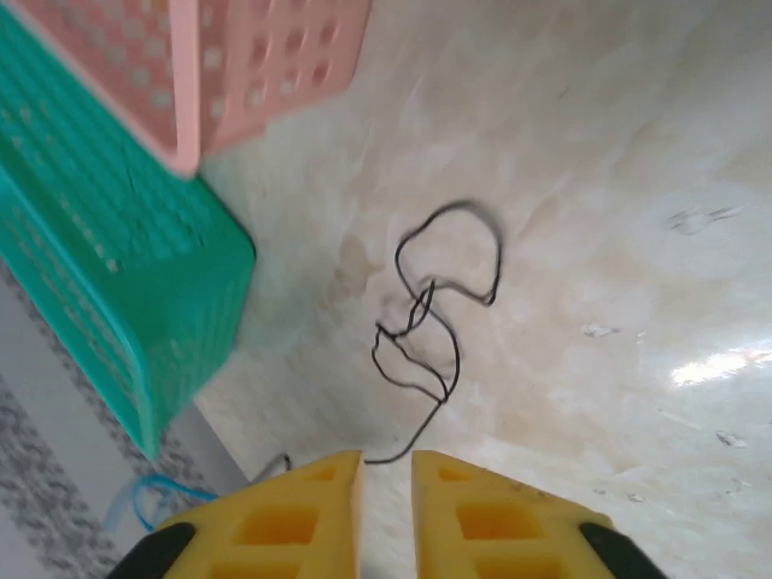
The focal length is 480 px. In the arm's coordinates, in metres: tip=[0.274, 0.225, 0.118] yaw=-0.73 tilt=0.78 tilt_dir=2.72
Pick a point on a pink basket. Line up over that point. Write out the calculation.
Pink basket: pixel (194, 72)
Spot straight below the gripper: (610, 252)
Offset right in the picture ≈ -0.090 m
Offset up in the picture ≈ 0.056 m
Picture right, in the arm's axes = (cos(yaw), sin(yaw)) = (cos(-0.73), sin(-0.73)) = (0.745, -0.667)
Picture up, in the arm's axes = (-sin(yaw), cos(yaw)) = (0.667, 0.745)
Move = offset right * picture right + offset up * picture up = -0.090 * (0.745, -0.667) + 0.056 * (0.667, 0.745) = (-0.030, 0.102) m
Target = tip + move = (0.274, 0.225) + (-0.030, 0.102) = (0.244, 0.327) m
Distance to move = sqrt((-0.030)^2 + 0.102^2) = 0.106 m
Lined up before the move (within 0.02 m)? 0.106 >= 0.02, so no
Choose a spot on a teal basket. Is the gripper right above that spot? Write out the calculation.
Teal basket: pixel (133, 259)
Spot straight below the gripper: (610, 252)
Offset right in the picture ≈ -0.213 m
Offset up in the picture ≈ -0.058 m
Picture right, in the arm's axes = (cos(yaw), sin(yaw)) = (cos(-0.73), sin(-0.73)) = (0.745, -0.667)
Picture up, in the arm's axes = (-sin(yaw), cos(yaw)) = (0.667, 0.745)
Move = offset right * picture right + offset up * picture up = -0.213 * (0.745, -0.667) + (-0.058) * (0.667, 0.745) = (-0.197, 0.099) m
Target = tip + move = (0.274, 0.225) + (-0.197, 0.099) = (0.077, 0.324) m
Distance to move = sqrt((-0.197)^2 + 0.099^2) = 0.220 m
Lined up (within 0.02 m)? 0.220 >= 0.02, so no
